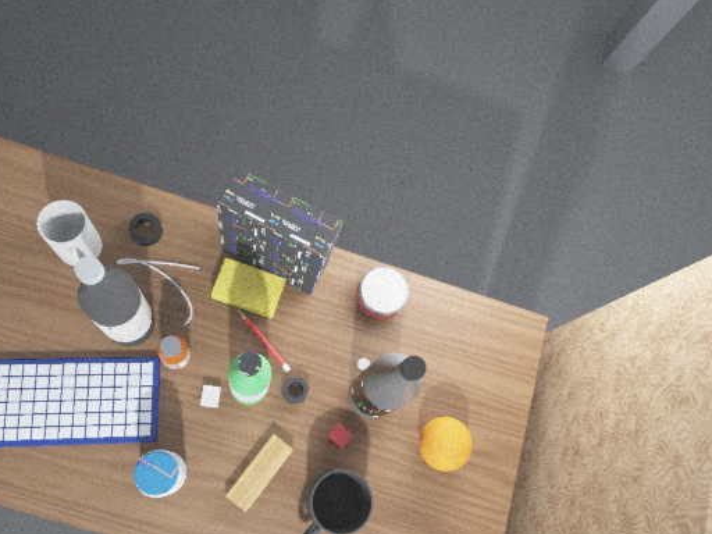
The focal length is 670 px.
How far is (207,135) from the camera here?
75.86 inches

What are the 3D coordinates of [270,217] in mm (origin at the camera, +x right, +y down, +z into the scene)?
(-120, -69, 936)

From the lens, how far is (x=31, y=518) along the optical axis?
5.141 feet

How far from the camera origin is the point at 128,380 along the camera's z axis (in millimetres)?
1024

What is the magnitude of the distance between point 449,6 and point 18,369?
69.15 inches

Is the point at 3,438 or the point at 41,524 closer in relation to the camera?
the point at 3,438

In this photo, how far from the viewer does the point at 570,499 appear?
984mm

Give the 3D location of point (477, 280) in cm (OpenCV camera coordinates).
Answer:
(35.2, 3.8, 192.6)

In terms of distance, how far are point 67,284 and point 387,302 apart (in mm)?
516

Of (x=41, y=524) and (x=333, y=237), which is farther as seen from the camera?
(x=41, y=524)

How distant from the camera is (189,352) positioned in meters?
1.04

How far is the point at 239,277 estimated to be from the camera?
1.09 metres

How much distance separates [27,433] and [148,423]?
0.17m

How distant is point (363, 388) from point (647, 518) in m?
0.39

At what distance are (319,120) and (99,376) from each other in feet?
3.88

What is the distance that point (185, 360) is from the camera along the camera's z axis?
102.4cm

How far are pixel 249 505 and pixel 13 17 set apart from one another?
1652 millimetres

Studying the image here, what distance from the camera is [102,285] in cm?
81.4

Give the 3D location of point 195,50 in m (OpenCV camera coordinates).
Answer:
(-0.477, -0.641, 2.001)

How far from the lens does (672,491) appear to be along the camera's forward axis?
75.9 cm
